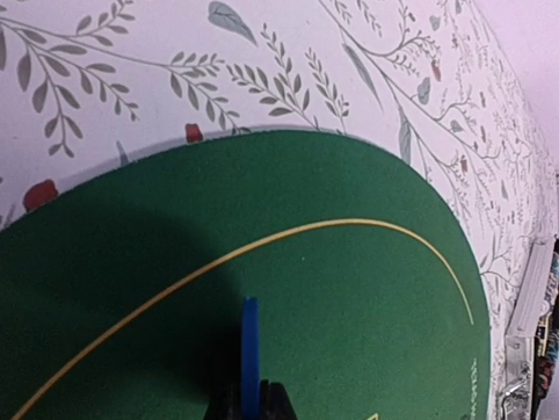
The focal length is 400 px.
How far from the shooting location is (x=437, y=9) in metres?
0.281

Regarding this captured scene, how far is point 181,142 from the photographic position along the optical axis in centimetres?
11.5

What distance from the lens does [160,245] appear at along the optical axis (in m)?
0.106

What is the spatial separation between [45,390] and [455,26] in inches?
14.98

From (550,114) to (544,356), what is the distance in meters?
0.402

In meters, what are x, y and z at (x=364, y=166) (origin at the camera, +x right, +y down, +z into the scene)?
(0.039, -0.020, 0.178)

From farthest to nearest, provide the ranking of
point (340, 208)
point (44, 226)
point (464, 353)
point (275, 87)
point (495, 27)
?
point (495, 27) → point (464, 353) → point (340, 208) → point (275, 87) → point (44, 226)

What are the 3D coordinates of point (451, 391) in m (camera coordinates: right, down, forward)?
(0.127, 0.132, 0.250)

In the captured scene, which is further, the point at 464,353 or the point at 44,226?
the point at 464,353

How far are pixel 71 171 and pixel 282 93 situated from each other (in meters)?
0.085

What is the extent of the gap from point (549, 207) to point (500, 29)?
0.384 metres

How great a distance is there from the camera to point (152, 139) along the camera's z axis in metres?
0.108

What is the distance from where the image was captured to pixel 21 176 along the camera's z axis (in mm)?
82

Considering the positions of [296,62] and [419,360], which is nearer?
[296,62]

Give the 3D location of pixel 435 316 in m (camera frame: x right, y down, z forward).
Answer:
(0.097, 0.066, 0.227)

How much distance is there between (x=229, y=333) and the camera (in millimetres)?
120

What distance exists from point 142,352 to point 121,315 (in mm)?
13

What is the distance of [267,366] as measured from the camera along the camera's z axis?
0.131m

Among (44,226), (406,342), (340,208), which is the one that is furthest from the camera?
(406,342)

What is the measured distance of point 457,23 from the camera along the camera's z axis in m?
0.315

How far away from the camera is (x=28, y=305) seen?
80 millimetres

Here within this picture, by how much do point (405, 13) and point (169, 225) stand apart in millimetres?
218
